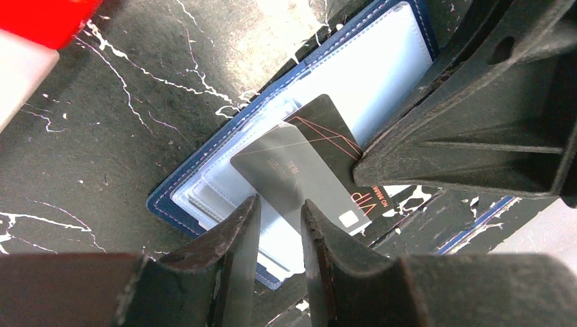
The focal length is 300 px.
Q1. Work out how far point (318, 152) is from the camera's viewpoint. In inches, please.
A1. Estimated at 5.7 inches.

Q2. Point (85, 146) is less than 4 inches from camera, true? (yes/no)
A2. no

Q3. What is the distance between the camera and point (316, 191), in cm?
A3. The depth is 15.7 centimetres.

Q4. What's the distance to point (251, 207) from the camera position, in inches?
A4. The depth is 4.9 inches.

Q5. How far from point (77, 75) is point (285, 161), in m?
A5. My estimate is 0.092 metres.

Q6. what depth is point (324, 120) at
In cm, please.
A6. That's 13.8 centimetres.

